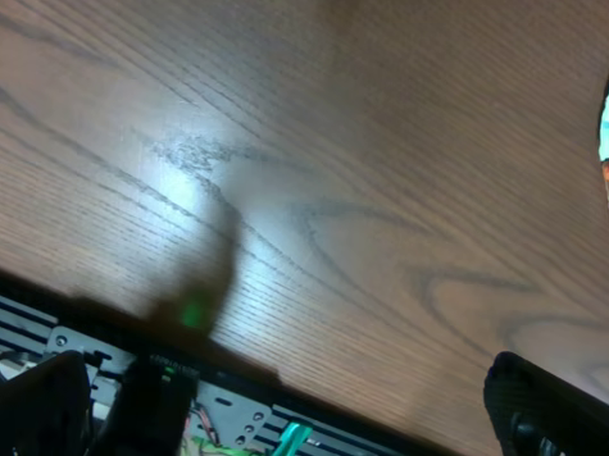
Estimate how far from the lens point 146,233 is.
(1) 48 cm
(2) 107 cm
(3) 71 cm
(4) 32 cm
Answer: 4
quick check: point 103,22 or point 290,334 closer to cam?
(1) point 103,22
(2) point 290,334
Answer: 1
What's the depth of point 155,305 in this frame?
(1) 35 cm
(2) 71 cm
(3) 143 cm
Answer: 1
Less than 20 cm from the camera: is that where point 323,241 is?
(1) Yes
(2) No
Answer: 2
